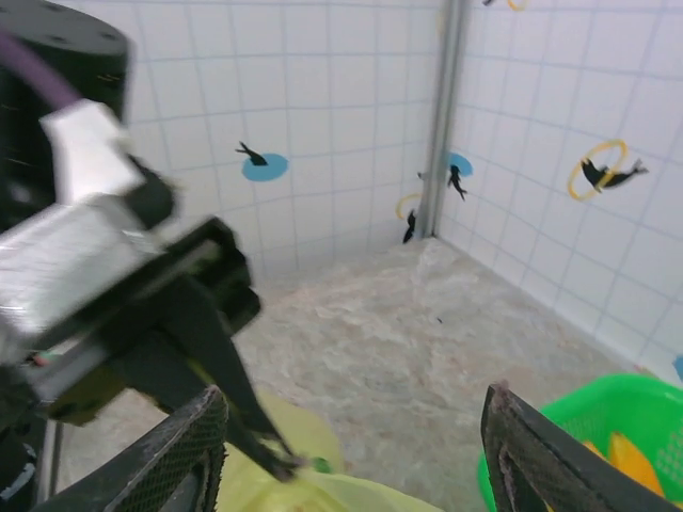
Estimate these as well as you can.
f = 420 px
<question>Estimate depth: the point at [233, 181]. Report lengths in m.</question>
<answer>I'd estimate 0.727 meters.</answer>
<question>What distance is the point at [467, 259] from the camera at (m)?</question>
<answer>The depth is 0.851 meters.</answer>
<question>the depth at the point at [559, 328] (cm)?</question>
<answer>Its depth is about 66.6 centimeters.</answer>
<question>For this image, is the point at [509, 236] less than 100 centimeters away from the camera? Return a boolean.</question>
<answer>True</answer>
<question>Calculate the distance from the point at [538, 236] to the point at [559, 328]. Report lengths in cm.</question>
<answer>It's about 16.2 centimeters.</answer>
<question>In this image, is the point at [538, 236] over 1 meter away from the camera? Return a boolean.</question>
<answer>False</answer>
